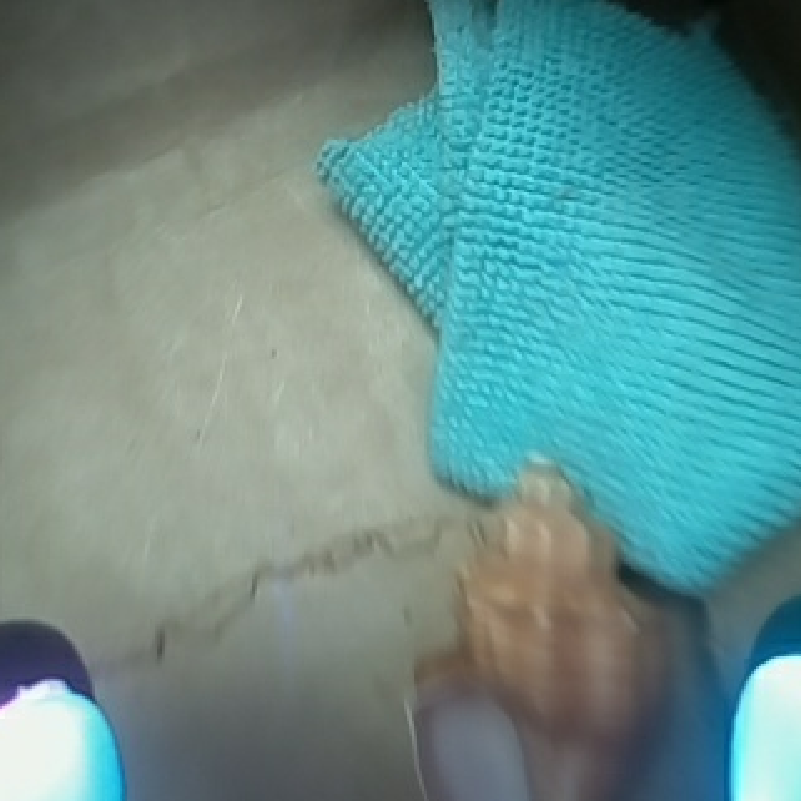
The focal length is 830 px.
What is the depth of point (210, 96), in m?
0.133
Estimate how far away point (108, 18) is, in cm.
12.5
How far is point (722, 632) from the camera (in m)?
0.118
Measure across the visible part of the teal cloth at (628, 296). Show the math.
Real size ~ 6.9 cm
Edges: (460, 488), (782, 123)
Size in the image = sqrt((782 - 460)**2 + (488 - 123)**2) = 487 px
